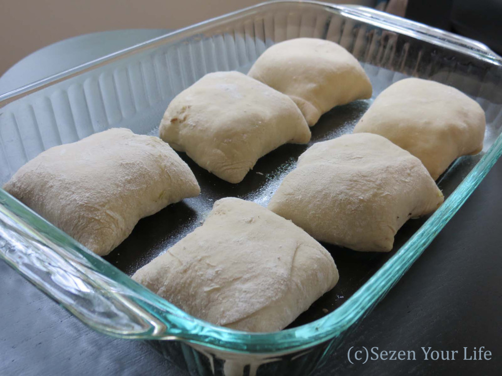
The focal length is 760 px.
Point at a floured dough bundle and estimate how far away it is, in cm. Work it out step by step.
Location: (242, 270)
Opposite edges: (137, 271), (336, 268)
Apparent span = √((336 − 137)² + (271 − 268)²) = 199 px
True span ≈ 10.0 cm
Distance = focal length × true span / apparent span = 760 × 10.0 / 199 = 38.2 cm
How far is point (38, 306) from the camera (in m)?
0.403
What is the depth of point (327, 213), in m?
0.429
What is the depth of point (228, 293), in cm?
36.7
